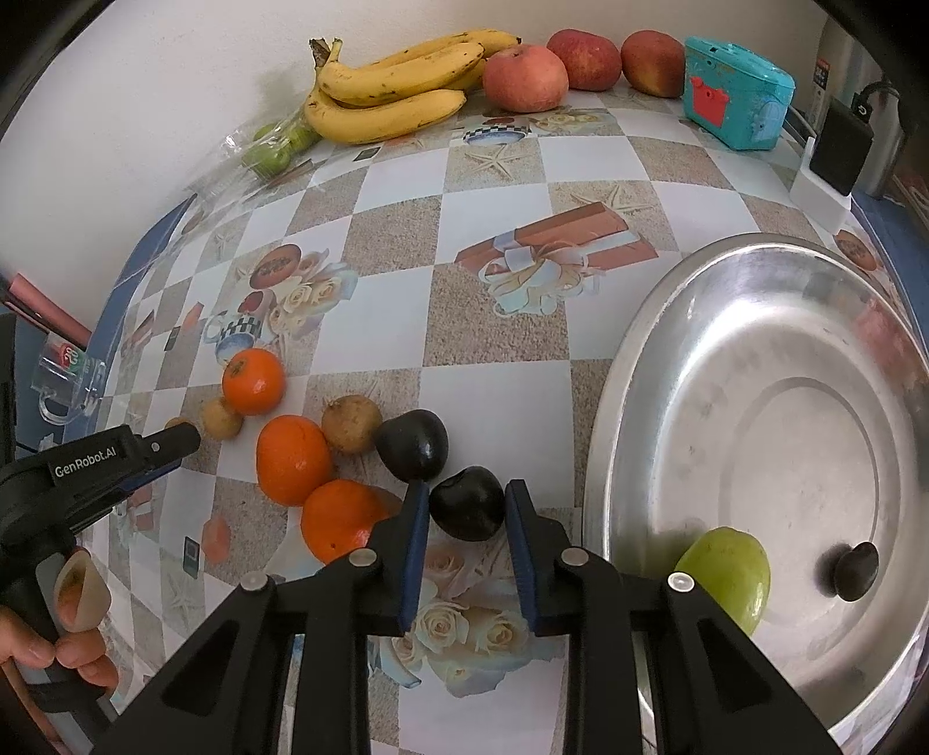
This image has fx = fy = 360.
If I pad the canvas so the steel tray at pixel (639, 360) ends up centred, which side needs no padding, left or right?
left

Where, right or left, would the steel tray at pixel (639, 360) be in a top-bottom flipped copy of the picture?
right

